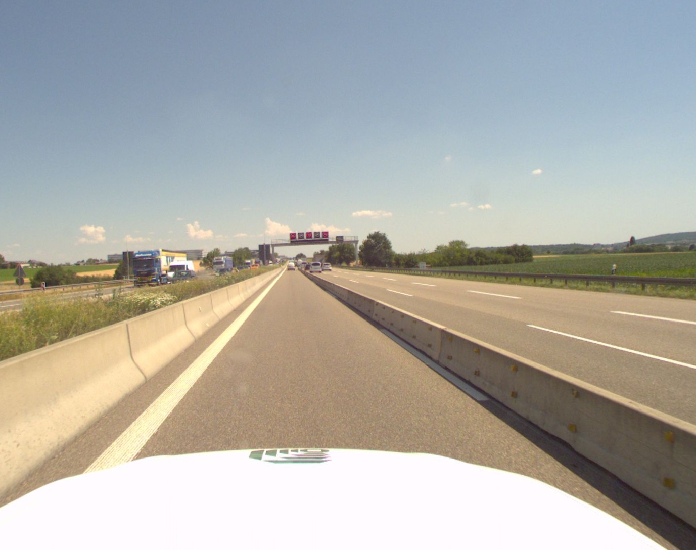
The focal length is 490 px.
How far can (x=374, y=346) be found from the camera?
9336 mm

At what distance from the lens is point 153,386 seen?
19.8 feet

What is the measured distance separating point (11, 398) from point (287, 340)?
6576mm

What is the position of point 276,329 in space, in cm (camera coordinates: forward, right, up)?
(1167, -179, -129)

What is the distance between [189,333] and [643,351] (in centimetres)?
809

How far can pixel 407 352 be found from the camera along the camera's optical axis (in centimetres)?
874

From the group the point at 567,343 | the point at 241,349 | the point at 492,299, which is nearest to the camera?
the point at 241,349

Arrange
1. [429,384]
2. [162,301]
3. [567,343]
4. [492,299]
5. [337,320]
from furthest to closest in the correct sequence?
[492,299]
[337,320]
[162,301]
[567,343]
[429,384]

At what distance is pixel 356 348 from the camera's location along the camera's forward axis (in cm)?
909

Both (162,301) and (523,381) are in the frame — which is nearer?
(523,381)

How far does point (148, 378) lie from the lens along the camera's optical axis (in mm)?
6385

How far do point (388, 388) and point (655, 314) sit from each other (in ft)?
38.0

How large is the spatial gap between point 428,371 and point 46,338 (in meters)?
5.03

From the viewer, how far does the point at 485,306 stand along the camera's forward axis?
17913 mm

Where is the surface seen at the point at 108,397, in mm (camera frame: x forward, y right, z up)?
(5043, -2616, -1307)

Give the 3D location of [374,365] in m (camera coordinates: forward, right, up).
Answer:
(7.55, 0.34, -1.34)

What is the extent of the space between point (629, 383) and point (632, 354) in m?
2.22

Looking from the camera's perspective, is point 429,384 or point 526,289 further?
point 526,289

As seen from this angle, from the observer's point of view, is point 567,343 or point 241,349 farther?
point 567,343

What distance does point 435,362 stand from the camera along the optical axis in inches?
310

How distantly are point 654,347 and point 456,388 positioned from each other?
5042 mm

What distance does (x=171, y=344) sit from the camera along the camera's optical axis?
319 inches

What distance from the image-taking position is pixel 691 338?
410 inches
